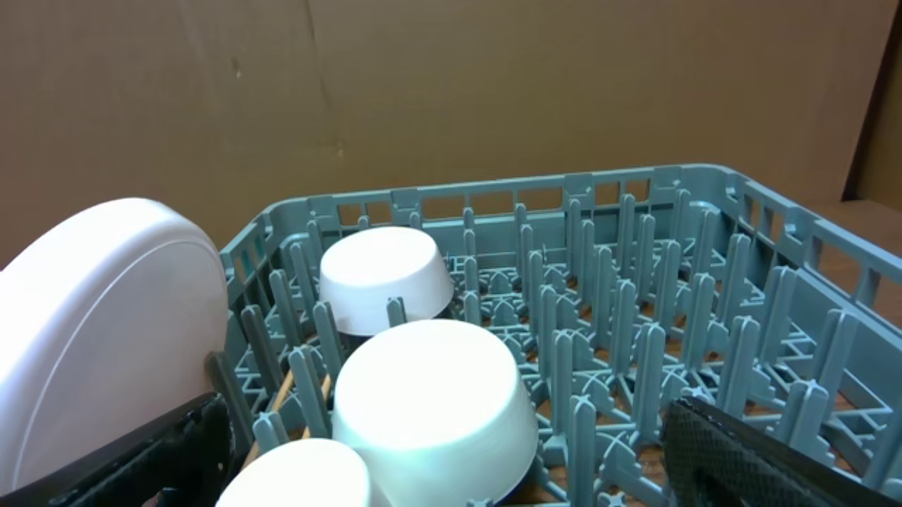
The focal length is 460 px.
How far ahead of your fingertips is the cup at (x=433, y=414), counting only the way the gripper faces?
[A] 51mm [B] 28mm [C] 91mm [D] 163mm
[C]
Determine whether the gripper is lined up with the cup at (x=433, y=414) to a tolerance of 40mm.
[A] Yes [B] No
[B]
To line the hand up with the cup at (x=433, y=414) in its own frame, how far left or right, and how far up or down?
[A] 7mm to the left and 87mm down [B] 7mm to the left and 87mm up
[A]
